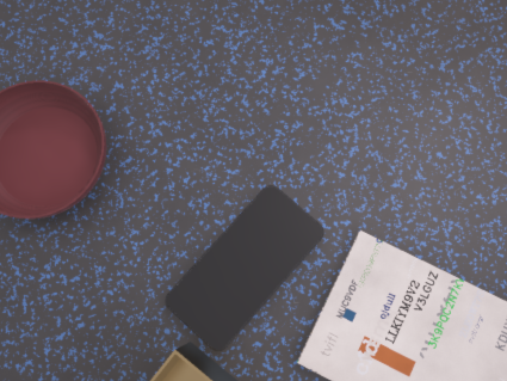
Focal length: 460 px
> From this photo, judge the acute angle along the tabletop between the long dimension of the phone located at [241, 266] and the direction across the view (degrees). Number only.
48
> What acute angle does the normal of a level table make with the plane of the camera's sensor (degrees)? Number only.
76
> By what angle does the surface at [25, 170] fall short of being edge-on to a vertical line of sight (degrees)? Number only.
90
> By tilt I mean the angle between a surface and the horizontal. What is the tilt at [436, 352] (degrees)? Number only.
0
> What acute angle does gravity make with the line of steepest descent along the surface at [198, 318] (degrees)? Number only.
90
